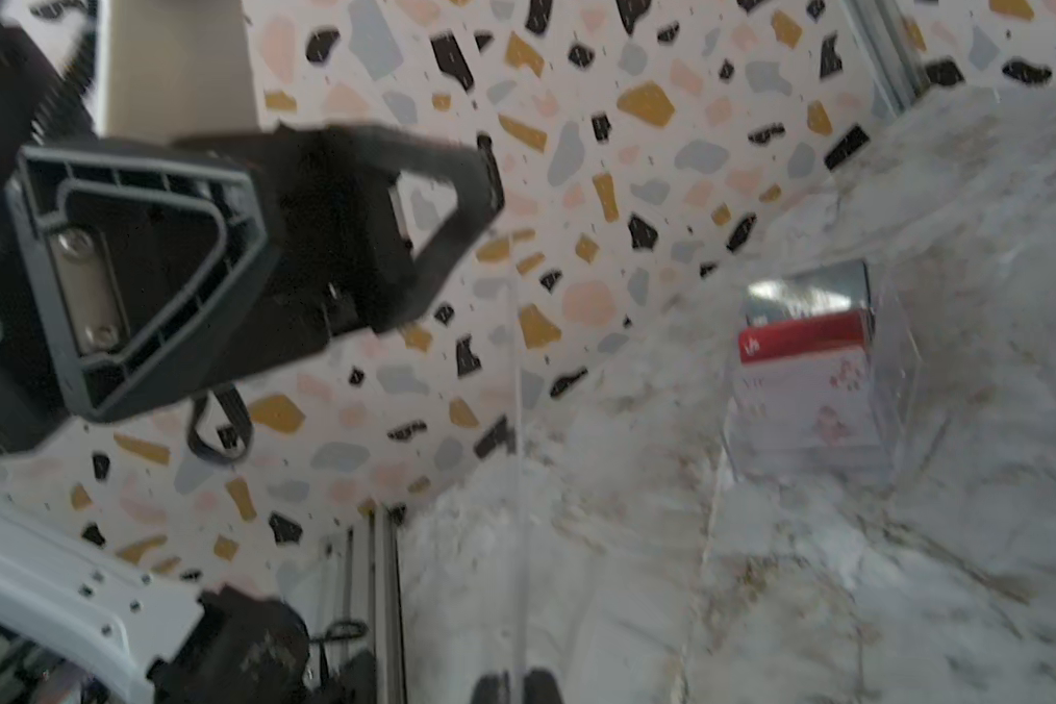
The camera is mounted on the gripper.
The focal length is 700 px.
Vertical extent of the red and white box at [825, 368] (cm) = 6
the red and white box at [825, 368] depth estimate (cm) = 43
